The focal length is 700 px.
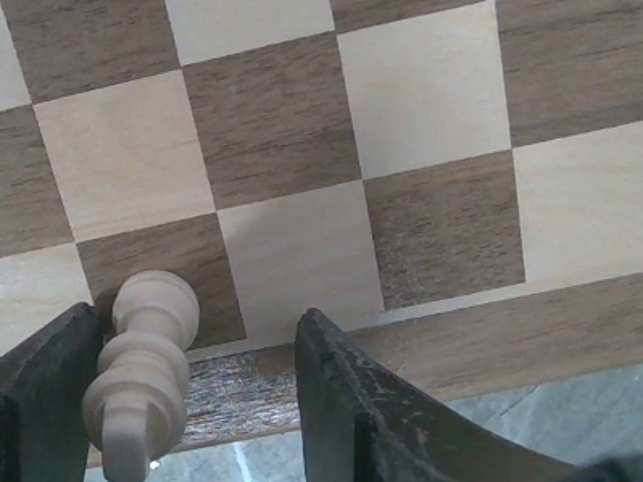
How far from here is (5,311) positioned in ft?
0.472

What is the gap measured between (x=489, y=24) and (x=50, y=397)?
10.4 centimetres

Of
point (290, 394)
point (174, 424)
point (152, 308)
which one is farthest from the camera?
point (290, 394)

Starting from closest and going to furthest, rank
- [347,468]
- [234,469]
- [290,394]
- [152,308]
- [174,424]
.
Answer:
[347,468] → [174,424] → [152,308] → [290,394] → [234,469]

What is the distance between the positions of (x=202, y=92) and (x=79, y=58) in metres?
0.025

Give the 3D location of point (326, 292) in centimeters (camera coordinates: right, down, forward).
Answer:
(0.1, 1.1, 15.1)

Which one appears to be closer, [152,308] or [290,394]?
[152,308]

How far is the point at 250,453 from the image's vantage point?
0.190 meters

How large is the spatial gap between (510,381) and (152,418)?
3.56 inches

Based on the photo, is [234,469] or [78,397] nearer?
[78,397]

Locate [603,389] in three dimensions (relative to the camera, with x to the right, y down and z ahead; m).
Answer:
(0.074, 0.039, 0.196)

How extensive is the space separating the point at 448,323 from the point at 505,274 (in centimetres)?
1.6

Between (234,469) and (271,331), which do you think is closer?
(271,331)

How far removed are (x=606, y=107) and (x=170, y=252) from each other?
0.093 metres

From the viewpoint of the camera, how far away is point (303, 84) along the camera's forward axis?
5.40 inches

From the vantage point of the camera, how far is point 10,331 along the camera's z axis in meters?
0.145

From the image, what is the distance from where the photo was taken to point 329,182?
14.4 centimetres

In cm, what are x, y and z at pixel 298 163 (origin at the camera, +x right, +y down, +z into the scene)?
(-0.5, -1.6, 14.2)

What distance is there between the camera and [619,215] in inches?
6.06

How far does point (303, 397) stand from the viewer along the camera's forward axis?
131mm

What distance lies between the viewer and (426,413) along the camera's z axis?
0.091 metres

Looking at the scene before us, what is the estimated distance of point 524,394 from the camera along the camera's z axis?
194mm

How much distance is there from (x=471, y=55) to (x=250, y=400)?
0.286 ft
